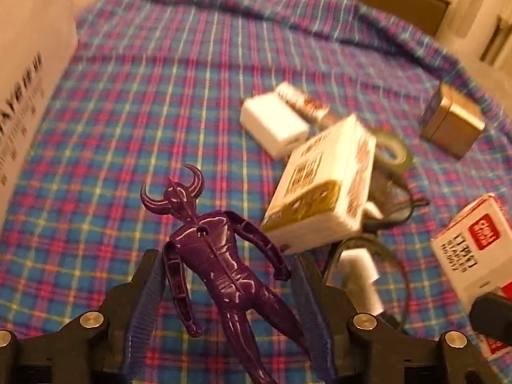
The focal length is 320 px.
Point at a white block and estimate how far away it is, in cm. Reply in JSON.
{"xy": [266, 118], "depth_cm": 21.3}
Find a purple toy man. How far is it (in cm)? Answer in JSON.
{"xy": [202, 245], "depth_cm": 11.8}
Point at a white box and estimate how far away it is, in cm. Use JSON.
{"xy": [318, 200], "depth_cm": 14.3}
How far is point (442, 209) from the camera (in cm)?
20.9
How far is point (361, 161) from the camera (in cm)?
15.9
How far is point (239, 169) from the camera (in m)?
0.208
